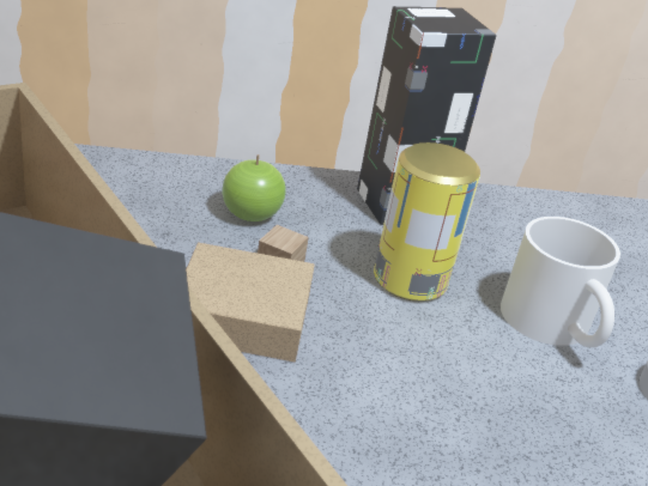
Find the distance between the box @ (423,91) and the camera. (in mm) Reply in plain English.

740 mm from the camera.

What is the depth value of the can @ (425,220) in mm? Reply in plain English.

670 mm.

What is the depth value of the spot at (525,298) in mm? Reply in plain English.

About 689 mm.

